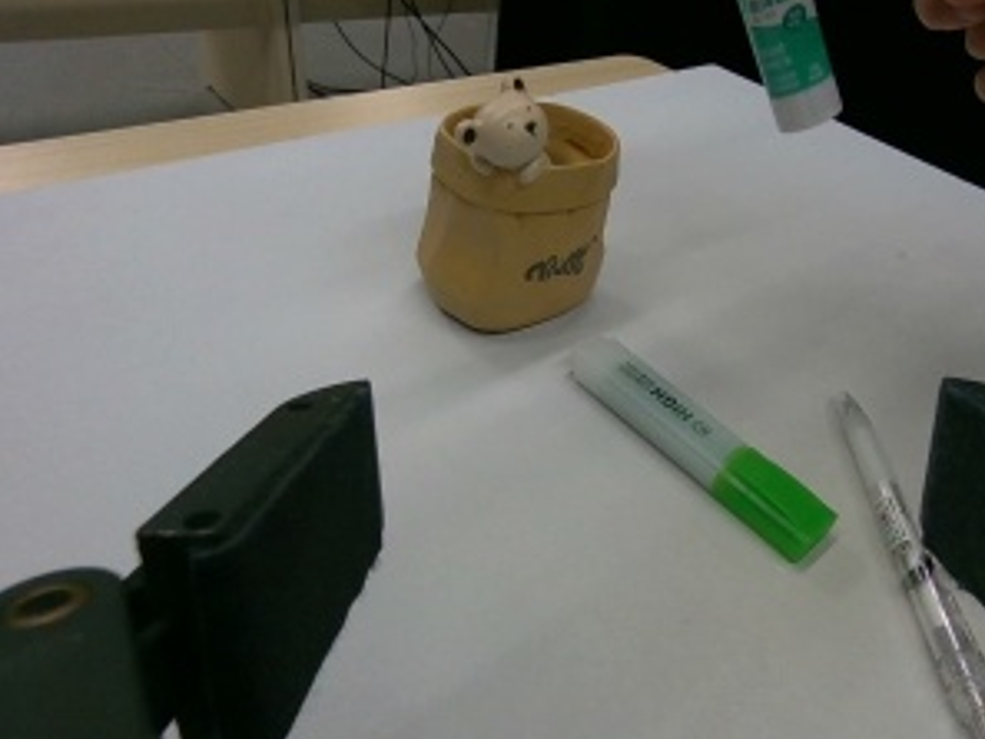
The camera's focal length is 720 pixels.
What's the span of the highlighter seen at <751, 485> along its longest direction (inches)? -> 4.8
Please compute the straight-line distance between the pen seen at <966, 674> and the highlighter seen at <751, 485>. I need it in inches. -> 3.4
Verify: width of the highlighter seen at <751, 485> > 2 in? -> no
So how far away from us is the highlighter seen at <751, 485> in this picture (inches)? -> 10.1
which one is more distant the pen seen at <966, 674> or the tan pouch-shaped holder -> tan pouch-shaped holder
